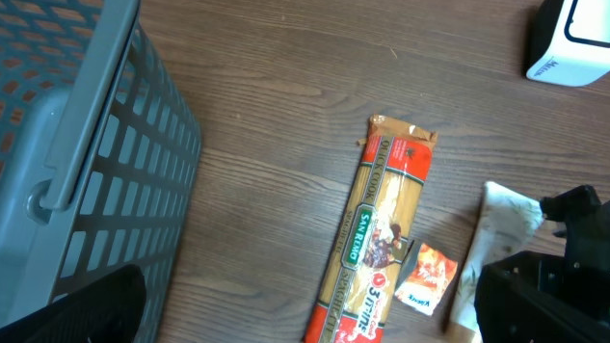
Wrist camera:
Who is nearer to the camera, the spot at (83, 239) or the spot at (202, 13)? Reply in plain English.
=> Looks like the spot at (83, 239).
Which is farther away in this picture, the spot at (456, 76) or the spot at (399, 297)? Reply in plain English.
=> The more distant is the spot at (456, 76).
I want to know how far the spot at (305, 45) is from the camera. Reply in plain English.
=> About 45.4 centimetres.
I'd like the distance from the camera to the spot at (324, 87). Reply in plain English.
=> 44.3 centimetres.
